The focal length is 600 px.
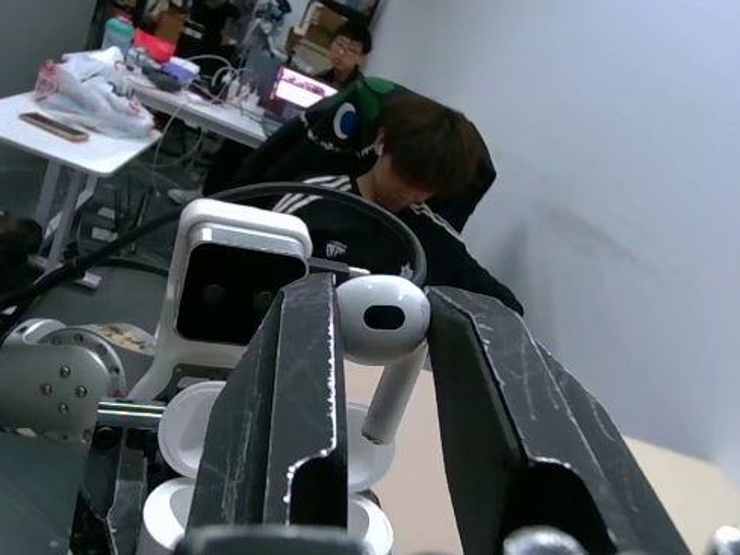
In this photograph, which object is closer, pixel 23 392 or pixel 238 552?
pixel 238 552

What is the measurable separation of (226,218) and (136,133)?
161.5 cm

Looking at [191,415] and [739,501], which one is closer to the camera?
[191,415]

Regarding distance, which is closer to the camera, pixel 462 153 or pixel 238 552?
pixel 238 552

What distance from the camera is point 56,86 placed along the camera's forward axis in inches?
60.57

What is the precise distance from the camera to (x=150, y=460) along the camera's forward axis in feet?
0.558

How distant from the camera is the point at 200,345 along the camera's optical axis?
202 mm

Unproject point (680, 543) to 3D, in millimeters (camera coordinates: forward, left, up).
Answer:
(56, -28, -24)

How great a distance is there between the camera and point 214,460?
2.36 inches

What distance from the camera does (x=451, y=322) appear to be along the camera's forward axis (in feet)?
0.279

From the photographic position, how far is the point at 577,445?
0.063 m

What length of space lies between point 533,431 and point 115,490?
0.129 meters

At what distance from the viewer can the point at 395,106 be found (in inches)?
47.61

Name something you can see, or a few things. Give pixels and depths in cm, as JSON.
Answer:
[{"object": "earbuds", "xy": [382, 333], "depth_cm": 9.2}]

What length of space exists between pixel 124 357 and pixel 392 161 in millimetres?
967

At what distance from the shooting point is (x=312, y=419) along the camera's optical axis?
0.062 meters

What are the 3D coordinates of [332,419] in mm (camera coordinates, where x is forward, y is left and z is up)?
(62, 4, -15)
